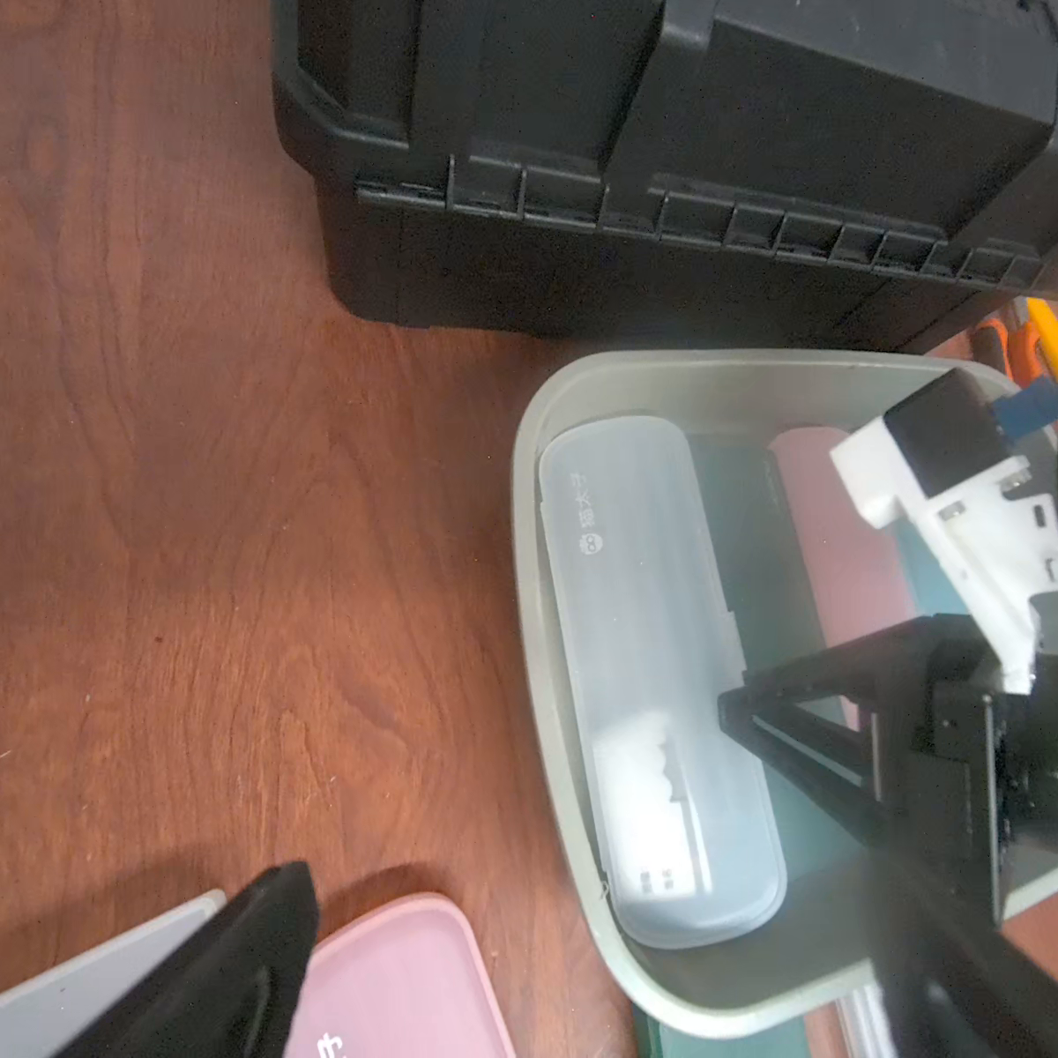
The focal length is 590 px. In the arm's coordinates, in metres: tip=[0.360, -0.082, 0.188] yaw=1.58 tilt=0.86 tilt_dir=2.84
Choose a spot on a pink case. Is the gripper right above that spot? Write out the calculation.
Pink case: at (398, 997)
Where the gripper would land: (456, 810)
Error right in the picture ≈ -0.019 m
Error up in the picture ≈ -0.058 m
Picture right, in the arm's axes = (cos(yaw), sin(yaw)) = (cos(1.58), sin(1.58)) = (-0.009, 1.000)
Picture up, in the arm's axes = (-sin(yaw), cos(yaw)) = (-1.000, -0.009)
Move = error right × picture right + error up × picture up = -0.019 × (-0.009, 1.000) + (-0.058) × (-1.000, -0.009) = (0.058, -0.018) m
New position = tip + move = (0.360, -0.082) + (0.058, -0.018) = (0.418, -0.100) m
Distance to move = √(0.058² + (-0.018)²) = 0.061 m
Lined up (within 0.02 m)? 0.061 ≥ 0.02, so no
